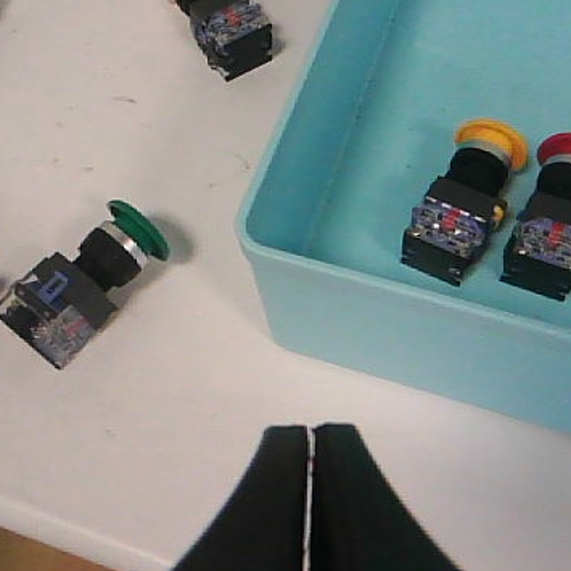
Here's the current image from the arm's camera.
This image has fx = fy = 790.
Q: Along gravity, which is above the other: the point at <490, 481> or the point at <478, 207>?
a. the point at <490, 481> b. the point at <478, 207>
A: b. the point at <478, 207>
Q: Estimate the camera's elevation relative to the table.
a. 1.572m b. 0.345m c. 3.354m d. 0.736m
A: b. 0.345m
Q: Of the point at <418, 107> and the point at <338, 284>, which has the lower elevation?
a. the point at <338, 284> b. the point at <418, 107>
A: b. the point at <418, 107>
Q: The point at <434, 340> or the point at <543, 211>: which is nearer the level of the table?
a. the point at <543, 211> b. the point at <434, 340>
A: a. the point at <543, 211>
